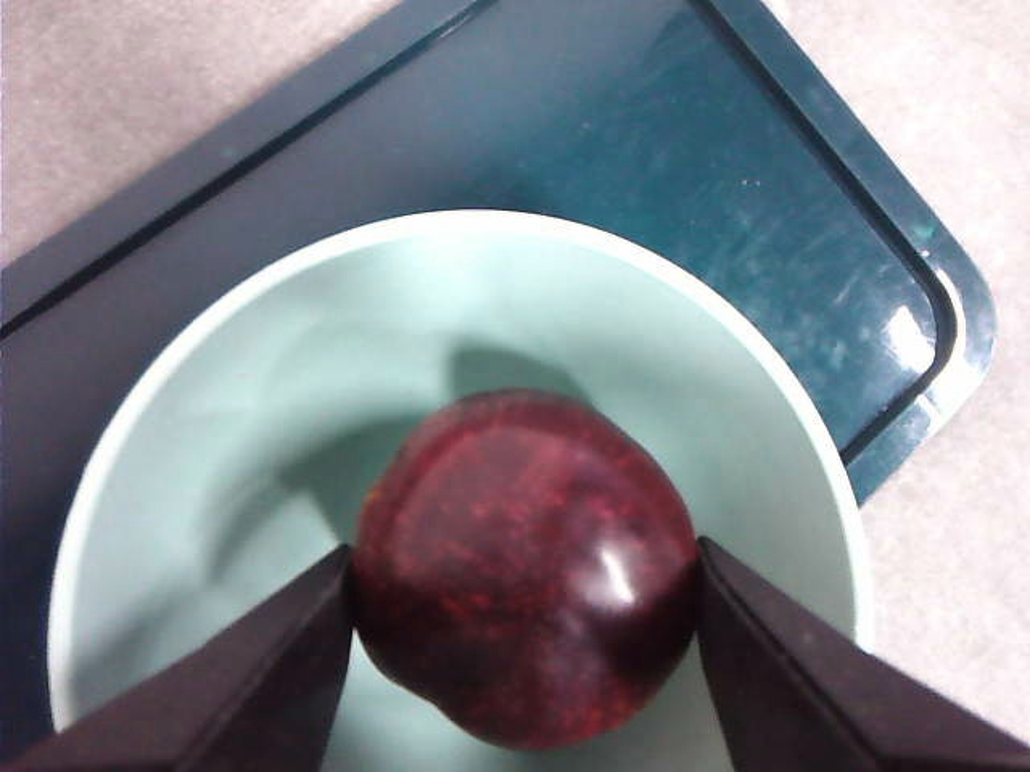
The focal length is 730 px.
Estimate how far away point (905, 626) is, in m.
0.183
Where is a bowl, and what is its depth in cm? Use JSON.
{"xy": [234, 465], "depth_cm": 14.3}
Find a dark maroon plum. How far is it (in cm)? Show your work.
Position in the image: (527, 547)
Endpoints: (386, 469), (671, 669)
Span in the image = √((671 - 386)² + (669 - 469)²) = 348 px
Real span ≈ 5.5 cm
Depth = focal length × real span / span in the image = 730 × 5.5 / 348 = 11.5 cm
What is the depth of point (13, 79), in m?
0.163
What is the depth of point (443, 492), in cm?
11.5
